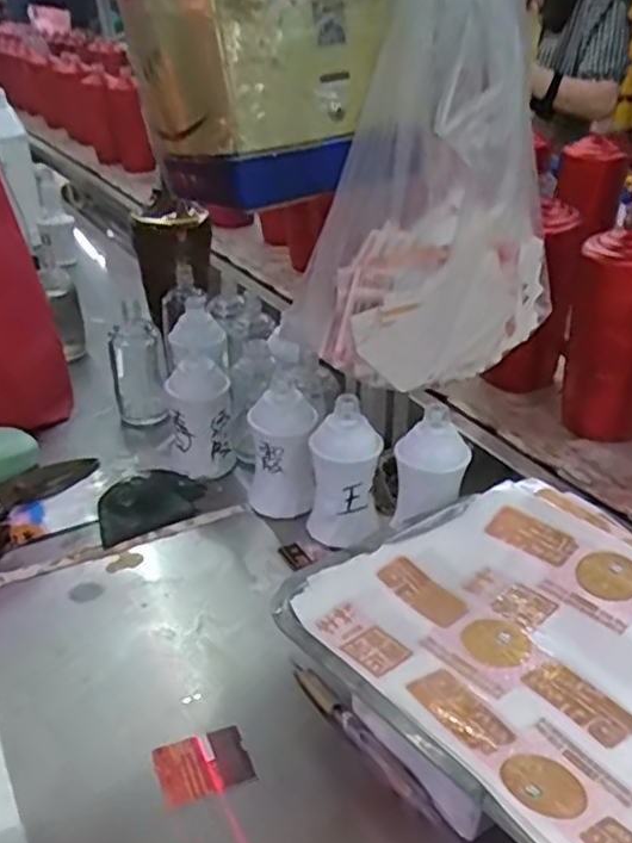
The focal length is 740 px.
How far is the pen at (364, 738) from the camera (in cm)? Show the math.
Edges: (295, 667), (440, 826)
Actual size parallel to the image plane ≈ 12.8 cm
Apparent size = sqrt((440 - 295)^2 + (826 - 667)^2) = 215 px
Depth = focal length * actual size / apparent size = 740 * 12.8 / 215 = 44.1 cm
